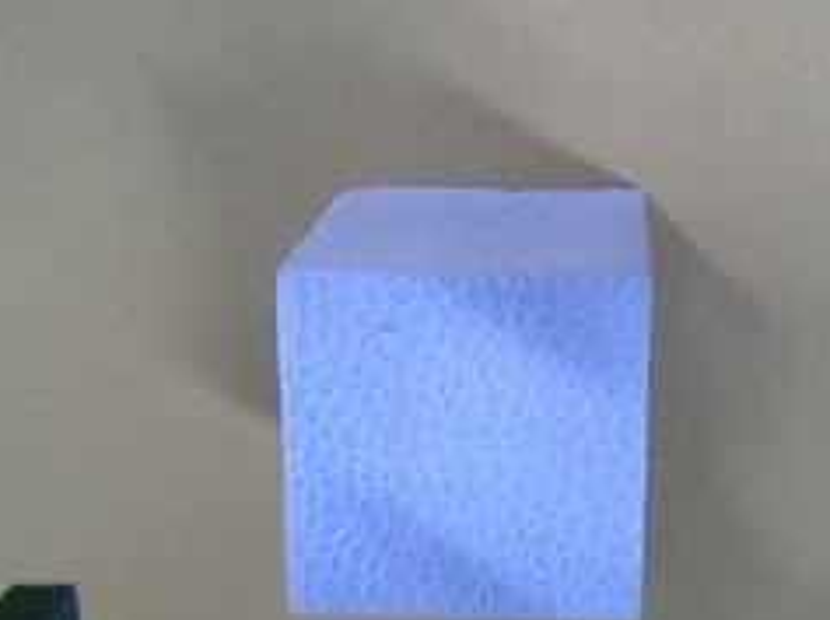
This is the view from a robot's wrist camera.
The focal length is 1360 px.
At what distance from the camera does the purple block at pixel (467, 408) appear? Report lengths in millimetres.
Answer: About 217 millimetres.
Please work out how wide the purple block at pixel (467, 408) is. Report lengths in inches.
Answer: About 2.3 inches.
